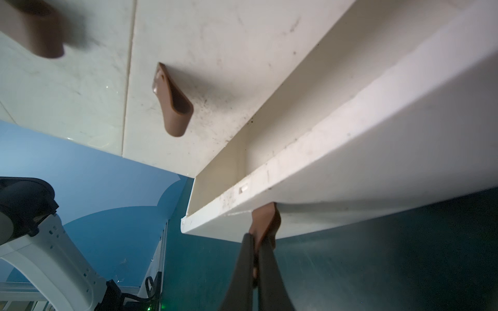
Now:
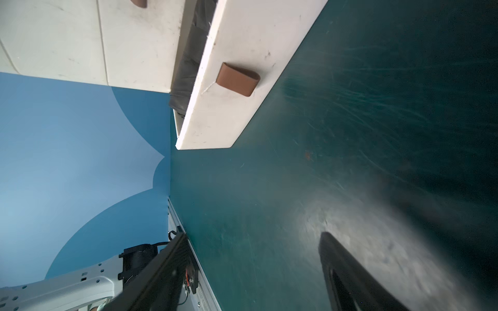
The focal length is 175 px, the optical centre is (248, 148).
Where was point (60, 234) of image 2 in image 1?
hidden
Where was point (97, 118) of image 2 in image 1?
hidden
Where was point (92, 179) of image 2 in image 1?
[105, 178]
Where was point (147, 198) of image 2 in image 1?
[147, 215]
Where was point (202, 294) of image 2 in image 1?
out of view
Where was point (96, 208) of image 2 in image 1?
[96, 207]
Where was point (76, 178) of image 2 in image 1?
[91, 172]
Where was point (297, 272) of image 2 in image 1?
out of view
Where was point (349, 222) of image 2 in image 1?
out of view
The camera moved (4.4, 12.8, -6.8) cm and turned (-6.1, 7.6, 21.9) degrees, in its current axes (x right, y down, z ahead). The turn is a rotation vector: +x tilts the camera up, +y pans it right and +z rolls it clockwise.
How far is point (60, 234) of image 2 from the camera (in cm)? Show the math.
Same point in image 1: hidden, so can't triangulate
Depth: about 59.3 cm
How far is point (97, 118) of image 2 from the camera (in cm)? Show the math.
Same point in image 1: hidden, so can't triangulate
Depth: about 62.4 cm
